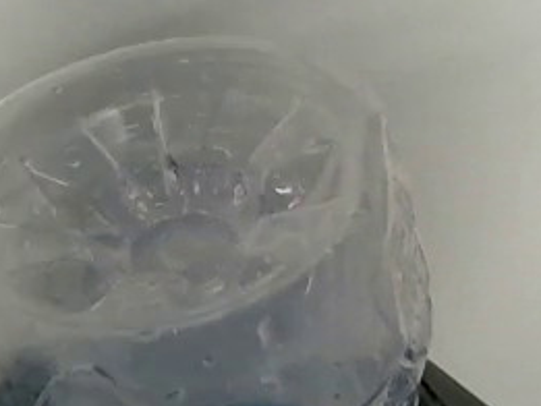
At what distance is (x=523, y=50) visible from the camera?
0.21 metres

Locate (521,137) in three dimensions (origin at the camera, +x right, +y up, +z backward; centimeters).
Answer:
(6.6, 1.7, -21.8)

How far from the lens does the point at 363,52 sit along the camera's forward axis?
0.638 ft

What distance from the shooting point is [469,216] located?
22.3cm

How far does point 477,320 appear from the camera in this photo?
9.42 inches

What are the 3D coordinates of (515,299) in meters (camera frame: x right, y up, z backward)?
(0.072, -0.029, -0.240)

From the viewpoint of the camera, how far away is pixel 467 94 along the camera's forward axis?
20.8cm

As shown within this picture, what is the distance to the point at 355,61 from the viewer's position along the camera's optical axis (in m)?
0.20

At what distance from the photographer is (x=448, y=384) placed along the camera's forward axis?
0.394ft

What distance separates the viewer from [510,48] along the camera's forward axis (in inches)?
8.10

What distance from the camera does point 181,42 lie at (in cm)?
18.0
